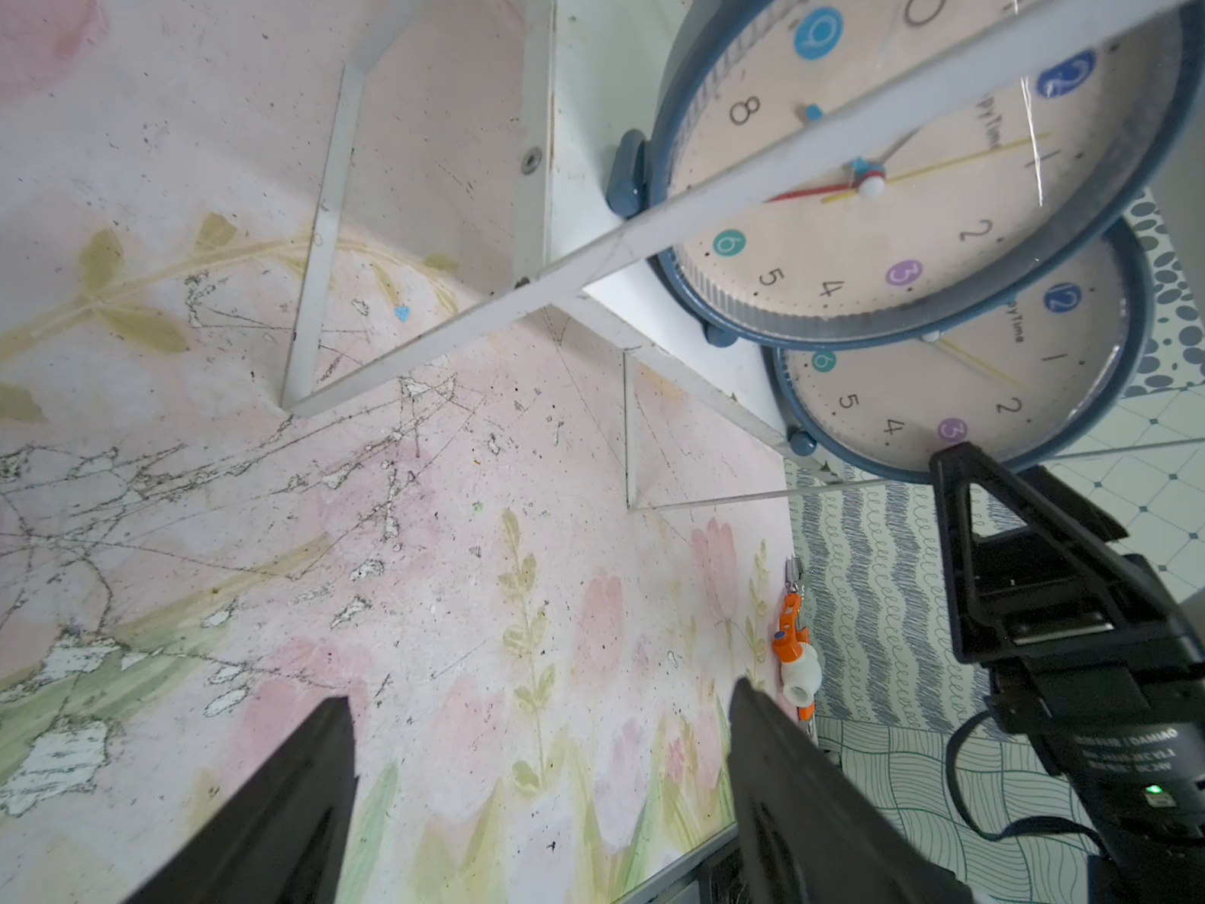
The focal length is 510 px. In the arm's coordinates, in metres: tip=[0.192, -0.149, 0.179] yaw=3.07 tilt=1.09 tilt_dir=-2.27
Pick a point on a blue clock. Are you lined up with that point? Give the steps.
Blue clock: pixel (872, 256)
Spot straight below the gripper: (228, 672)
Error right in the image ≈ 0.096 m
Error up in the image ≈ 0.120 m
Image right, in the arm's axes = (cos(yaw), sin(yaw)) = (cos(3.07), sin(3.07)) = (-0.997, 0.072)
Image up, in the arm's axes = (-sin(yaw), cos(yaw)) = (-0.072, -0.997)
Move = error right · image right + error up · image up = 0.096 · (-0.997, 0.072) + 0.120 · (-0.072, -0.997) = (-0.104, -0.113) m
New position = tip + move = (0.192, -0.149) + (-0.104, -0.113) = (0.088, -0.262) m
Distance to move = √((-0.104)² + (-0.113)²) = 0.154 m
Lined up (within 0.02 m)? 0.154 ≥ 0.02, so no
